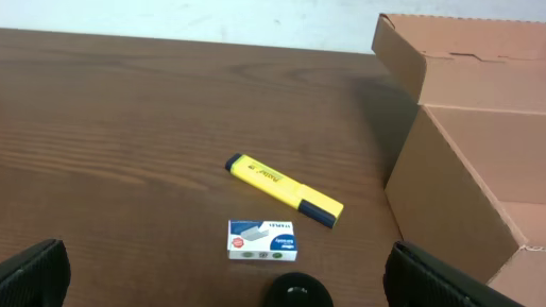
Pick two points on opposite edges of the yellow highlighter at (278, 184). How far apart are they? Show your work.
Real size: about 11.3 cm
Edges: (231, 159), (338, 217)
Size in the image = sqrt((338 - 231)^2 + (217 - 159)^2) = 122 px
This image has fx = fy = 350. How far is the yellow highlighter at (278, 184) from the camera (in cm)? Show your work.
Distance = focal length * real size / size in the image = 350 * 11.3 / 122 = 32.4 cm
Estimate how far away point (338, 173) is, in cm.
35.3
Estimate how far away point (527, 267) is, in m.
0.18
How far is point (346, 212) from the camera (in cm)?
31.2
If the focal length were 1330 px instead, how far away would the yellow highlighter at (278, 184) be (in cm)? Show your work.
Distance = focal length * real size / size in the image = 1330 * 11.3 / 122 = 123.2 cm
